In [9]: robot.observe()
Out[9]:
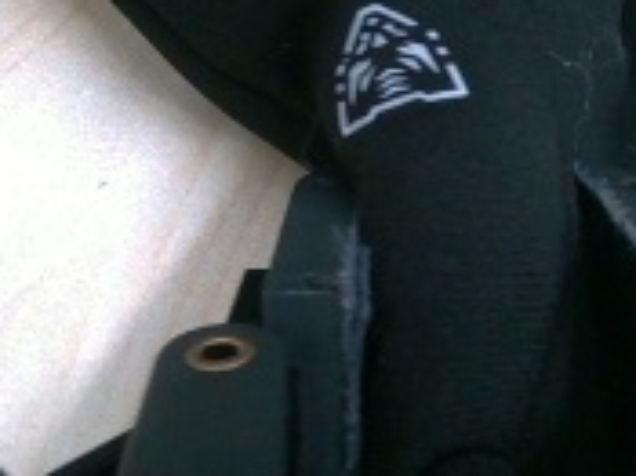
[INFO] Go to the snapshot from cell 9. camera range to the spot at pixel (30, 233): 114mm
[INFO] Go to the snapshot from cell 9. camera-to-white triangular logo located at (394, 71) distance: 86mm
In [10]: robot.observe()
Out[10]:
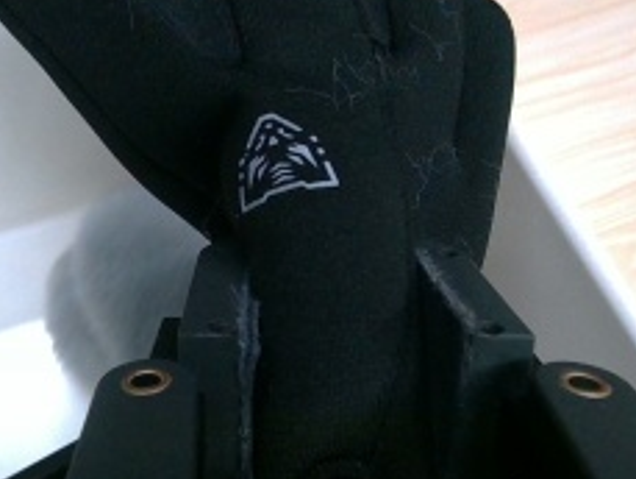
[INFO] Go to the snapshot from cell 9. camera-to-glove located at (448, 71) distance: 85mm
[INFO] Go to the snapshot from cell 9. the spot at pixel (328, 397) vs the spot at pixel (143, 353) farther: the spot at pixel (143, 353)
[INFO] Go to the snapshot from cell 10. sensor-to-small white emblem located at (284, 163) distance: 95mm
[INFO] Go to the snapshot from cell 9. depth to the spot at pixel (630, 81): 109mm
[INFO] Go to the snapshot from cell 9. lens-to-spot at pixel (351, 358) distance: 76mm
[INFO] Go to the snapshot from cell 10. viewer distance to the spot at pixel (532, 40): 383mm
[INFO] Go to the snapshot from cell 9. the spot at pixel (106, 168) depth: 118mm
